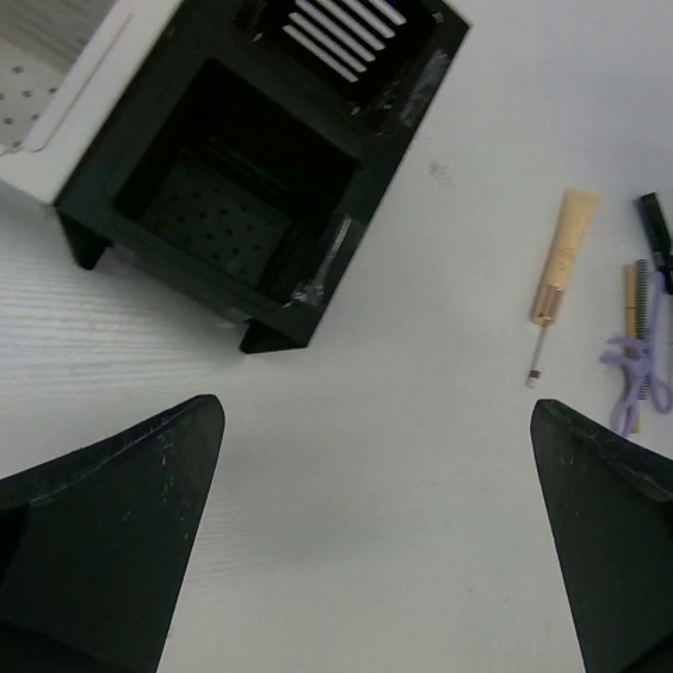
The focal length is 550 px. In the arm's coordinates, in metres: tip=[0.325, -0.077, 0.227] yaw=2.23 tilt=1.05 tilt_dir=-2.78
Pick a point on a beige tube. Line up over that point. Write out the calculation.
Beige tube: pixel (578, 209)
Where the gripper would land: (232, 401)
Error right in the picture ≈ 0.275 m
Error up in the picture ≈ 0.162 m
Picture right, in the arm's axes = (cos(yaw), sin(yaw)) = (cos(2.23), sin(2.23)) = (-0.612, 0.790)
Picture up, in the arm's axes = (-sin(yaw), cos(yaw)) = (-0.790, -0.612)
Move = error right * picture right + error up * picture up = 0.275 * (-0.612, 0.790) + 0.162 * (-0.790, -0.612) = (-0.296, 0.118) m
Target = tip + move = (0.325, -0.077) + (-0.296, 0.118) = (0.029, 0.041) m
Length of the move = sqrt((-0.296)^2 + 0.118^2) = 0.319 m
Lined up before moving (within 0.02 m)? 0.319 >= 0.02, so no
